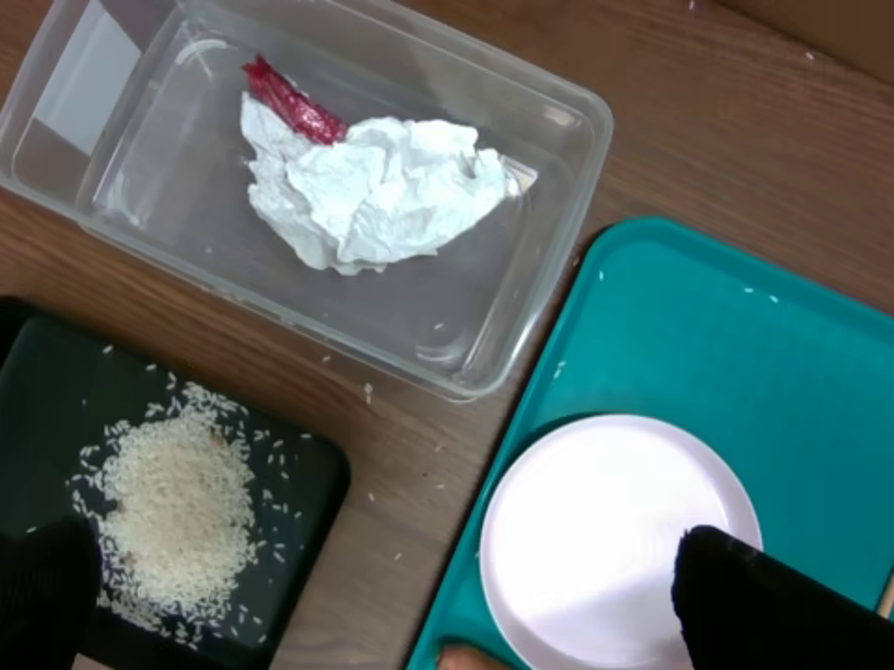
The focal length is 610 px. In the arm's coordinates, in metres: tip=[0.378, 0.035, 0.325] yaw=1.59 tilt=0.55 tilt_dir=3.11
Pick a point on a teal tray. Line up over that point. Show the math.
Teal tray: at (704, 341)
Going straight down, the gripper lands at: (373, 426)
Gap right in the picture ≈ 0.233 m
Gap up in the picture ≈ 0.062 m
Picture right, in the arm's axes = (cos(yaw), sin(yaw)) = (cos(1.59), sin(1.59)) = (-0.019, 1.000)
Picture up, in the arm's axes = (-sin(yaw), cos(yaw)) = (-1.000, -0.019)
Move = gap right × picture right + gap up × picture up = 0.233 × (-0.019, 1.000) + 0.062 × (-1.000, -0.019) = (-0.066, 0.232) m
New position = tip + move = (0.378, 0.035) + (-0.066, 0.232) = (0.312, 0.267) m
Distance to move = √((-0.066)² + 0.232²) = 0.241 m
Lined up already (within 0.02 m)? 0.241 ≥ 0.02, so no
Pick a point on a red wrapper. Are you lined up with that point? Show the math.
Red wrapper: at (306, 118)
Going straight down, the gripper lands at: (373, 426)
Gap right in the picture ≈ -0.046 m
Gap up in the picture ≈ 0.200 m
Picture right, in the arm's axes = (cos(yaw), sin(yaw)) = (cos(1.59), sin(1.59)) = (-0.019, 1.000)
Picture up, in the arm's axes = (-sin(yaw), cos(yaw)) = (-1.000, -0.019)
Move = gap right × picture right + gap up × picture up = -0.046 × (-0.019, 1.000) + 0.200 × (-1.000, -0.019) = (-0.199, -0.050) m
New position = tip + move = (0.378, 0.035) + (-0.199, -0.050) = (0.179, -0.015) m
Distance to move = √((-0.199)² + (-0.050)²) = 0.205 m
Lined up (within 0.02 m)? 0.205 ≥ 0.02, so no
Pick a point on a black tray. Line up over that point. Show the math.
Black tray: at (38, 388)
Going straight down, the gripper lands at: (373, 426)
Gap right in the picture ≈ -0.236 m
Gap up in the picture ≈ 0.024 m
Picture right, in the arm's axes = (cos(yaw), sin(yaw)) = (cos(1.59), sin(1.59)) = (-0.019, 1.000)
Picture up, in the arm's axes = (-sin(yaw), cos(yaw)) = (-1.000, -0.019)
Move = gap right × picture right + gap up × picture up = -0.236 × (-0.019, 1.000) + 0.024 × (-1.000, -0.019) = (-0.020, -0.236) m
New position = tip + move = (0.378, 0.035) + (-0.020, -0.236) = (0.358, -0.201) m
Distance to move = √((-0.020)² + (-0.236)²) = 0.237 m
Lined up already (within 0.02 m)? 0.237 ≥ 0.02, so no
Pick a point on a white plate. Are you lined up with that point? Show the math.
White plate: at (600, 499)
Going straight down, the gripper lands at: (373, 426)
Gap right in the picture ≈ 0.157 m
Gap up in the picture ≈ -0.049 m
Picture right, in the arm's axes = (cos(yaw), sin(yaw)) = (cos(1.59), sin(1.59)) = (-0.019, 1.000)
Picture up, in the arm's axes = (-sin(yaw), cos(yaw)) = (-1.000, -0.019)
Move = gap right × picture right + gap up × picture up = 0.157 × (-0.019, 1.000) + (-0.049) × (-1.000, -0.019) = (0.046, 0.158) m
New position = tip + move = (0.378, 0.035) + (0.046, 0.158) = (0.424, 0.193) m
Distance to move = √(0.046² + 0.158²) = 0.165 m
Lined up (within 0.02 m)? 0.165 ≥ 0.02, so no
